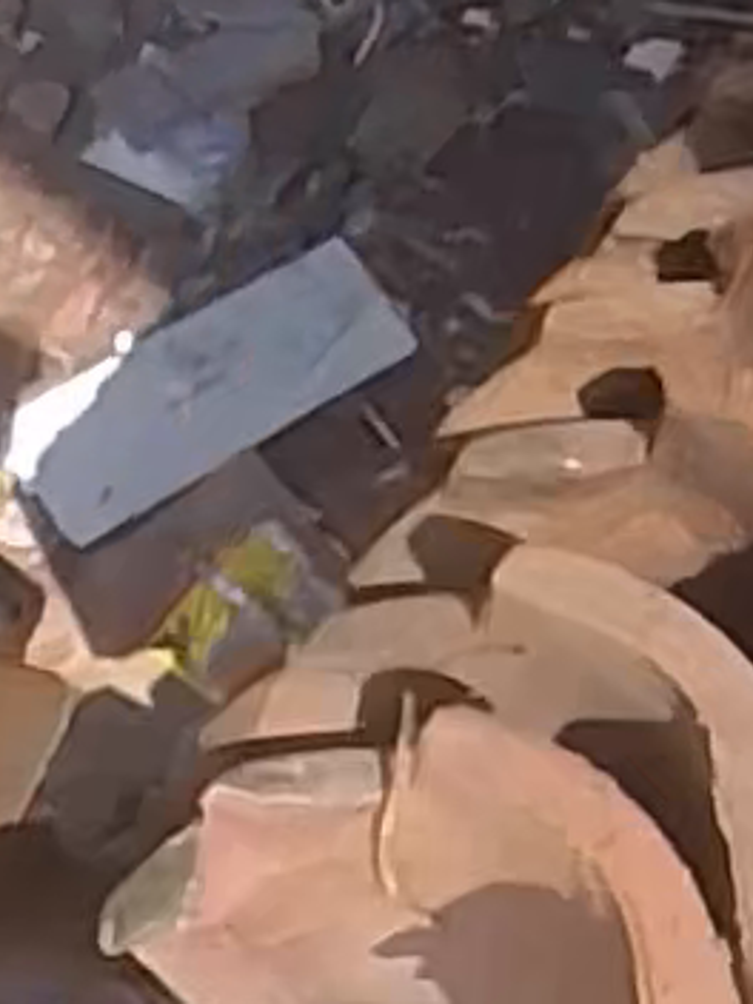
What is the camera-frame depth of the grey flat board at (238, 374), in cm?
132.1
